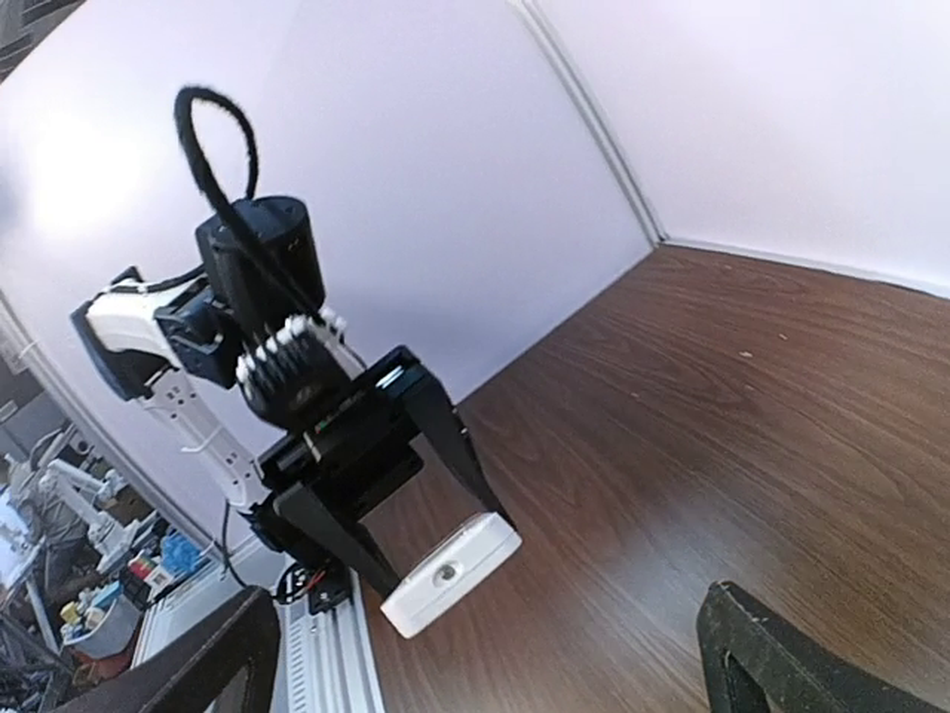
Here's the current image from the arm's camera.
**Question:** Along the approach direction, how far must the gripper still advance to reach the white remote control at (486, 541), in inches?
**Answer:** 2.4

